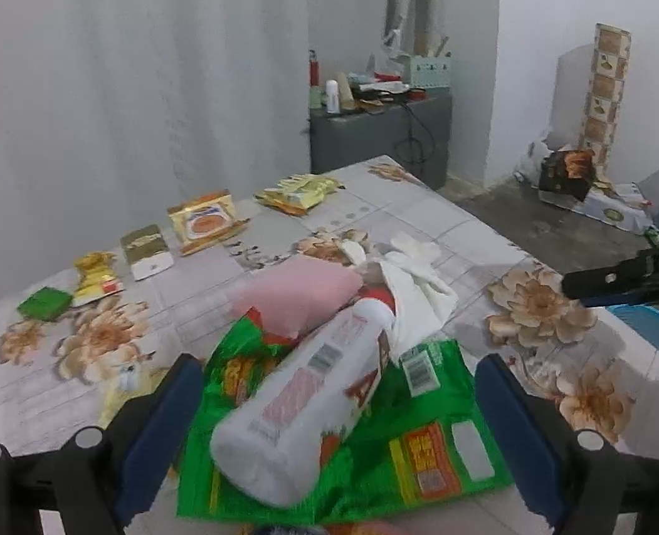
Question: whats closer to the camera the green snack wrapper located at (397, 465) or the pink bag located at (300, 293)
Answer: green snack wrapper

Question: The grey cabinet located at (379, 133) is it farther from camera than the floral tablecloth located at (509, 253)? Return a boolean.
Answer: True

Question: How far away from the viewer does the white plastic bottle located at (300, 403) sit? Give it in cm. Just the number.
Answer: 20.7

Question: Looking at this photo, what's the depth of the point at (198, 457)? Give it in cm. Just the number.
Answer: 21.7

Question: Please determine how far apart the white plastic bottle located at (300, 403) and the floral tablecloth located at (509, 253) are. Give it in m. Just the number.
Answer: 0.331

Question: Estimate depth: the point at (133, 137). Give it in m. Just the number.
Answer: 0.903

